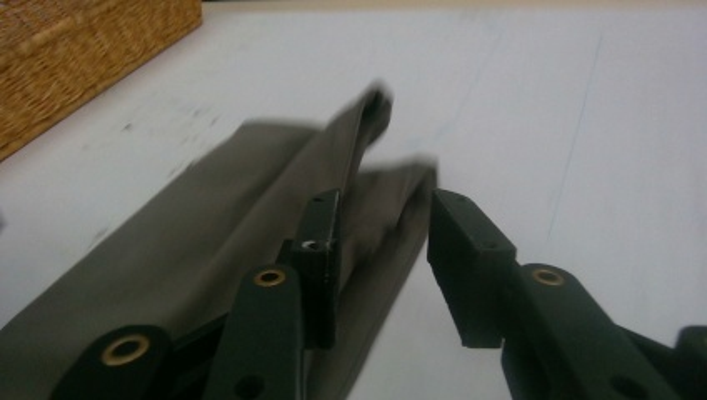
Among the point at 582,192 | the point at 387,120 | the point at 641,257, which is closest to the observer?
the point at 641,257

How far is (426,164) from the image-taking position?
218 mm

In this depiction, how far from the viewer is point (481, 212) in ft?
0.296

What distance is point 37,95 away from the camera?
0.367 metres

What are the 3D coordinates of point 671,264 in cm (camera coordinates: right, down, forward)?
(13.2, 2.7, 15.0)

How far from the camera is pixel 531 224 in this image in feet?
0.582

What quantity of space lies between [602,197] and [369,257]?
0.119 metres

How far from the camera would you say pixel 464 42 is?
30.6 cm

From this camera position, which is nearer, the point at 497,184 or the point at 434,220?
the point at 434,220

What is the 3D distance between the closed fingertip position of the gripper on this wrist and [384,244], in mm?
78

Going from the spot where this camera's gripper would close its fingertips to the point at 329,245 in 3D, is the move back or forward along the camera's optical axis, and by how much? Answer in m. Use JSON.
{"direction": "back", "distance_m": 0.035}

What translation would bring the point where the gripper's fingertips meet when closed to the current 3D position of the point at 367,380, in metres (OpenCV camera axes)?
(-0.003, 0.068, 0.035)

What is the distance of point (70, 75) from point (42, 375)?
33.6 cm

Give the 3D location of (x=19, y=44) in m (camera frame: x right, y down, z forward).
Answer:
(-0.311, -0.145, 0.336)

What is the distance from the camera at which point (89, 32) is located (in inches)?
15.14

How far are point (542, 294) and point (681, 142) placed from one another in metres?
0.191

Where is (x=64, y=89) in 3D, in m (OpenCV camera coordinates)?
(-0.311, -0.119, 0.387)

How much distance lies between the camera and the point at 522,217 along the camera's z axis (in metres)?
0.181

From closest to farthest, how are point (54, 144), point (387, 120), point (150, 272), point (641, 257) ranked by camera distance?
1. point (641, 257)
2. point (150, 272)
3. point (387, 120)
4. point (54, 144)

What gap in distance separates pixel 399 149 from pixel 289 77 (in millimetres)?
159

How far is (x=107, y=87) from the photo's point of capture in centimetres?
42.8

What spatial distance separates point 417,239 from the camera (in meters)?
0.187

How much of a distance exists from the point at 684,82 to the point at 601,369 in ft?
0.828

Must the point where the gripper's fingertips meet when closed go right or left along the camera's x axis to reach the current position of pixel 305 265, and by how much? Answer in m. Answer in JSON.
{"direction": "left", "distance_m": 0.019}

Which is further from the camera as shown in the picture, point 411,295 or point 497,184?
point 497,184

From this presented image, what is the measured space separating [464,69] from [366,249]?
17.5cm

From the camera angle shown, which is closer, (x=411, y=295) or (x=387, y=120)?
(x=411, y=295)
